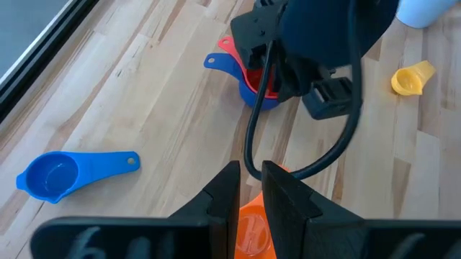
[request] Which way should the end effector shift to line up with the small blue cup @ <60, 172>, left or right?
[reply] left
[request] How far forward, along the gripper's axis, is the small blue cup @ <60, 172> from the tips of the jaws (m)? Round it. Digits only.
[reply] 0.18
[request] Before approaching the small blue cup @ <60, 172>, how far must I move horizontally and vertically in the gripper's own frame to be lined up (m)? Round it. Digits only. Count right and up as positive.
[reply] -0.24, -0.10
